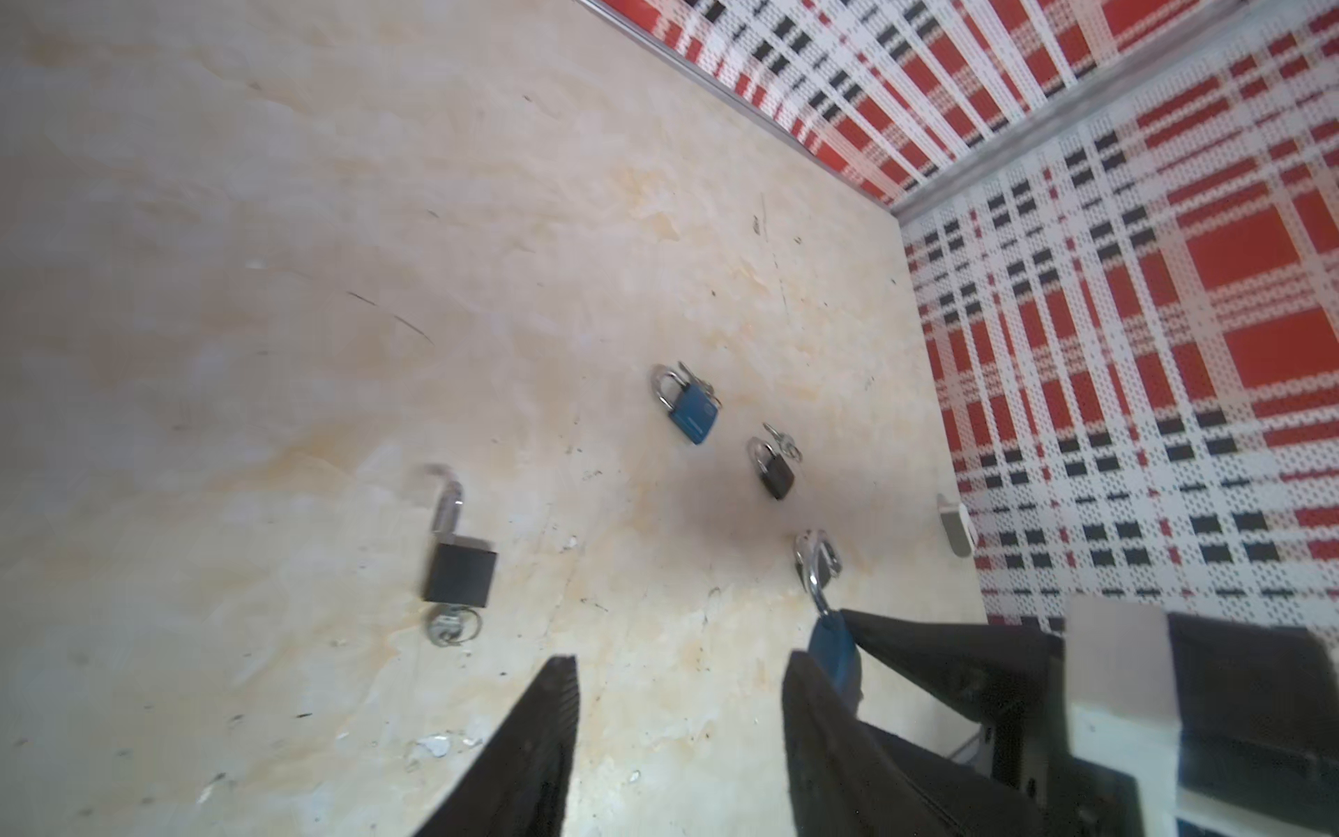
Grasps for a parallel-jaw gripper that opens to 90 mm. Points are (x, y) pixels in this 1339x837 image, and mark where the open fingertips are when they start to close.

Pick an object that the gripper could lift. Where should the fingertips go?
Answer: [[398, 593], [505, 594]]

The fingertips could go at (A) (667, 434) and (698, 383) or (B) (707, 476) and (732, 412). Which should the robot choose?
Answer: A

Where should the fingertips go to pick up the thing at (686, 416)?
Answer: [[669, 442], [699, 379]]

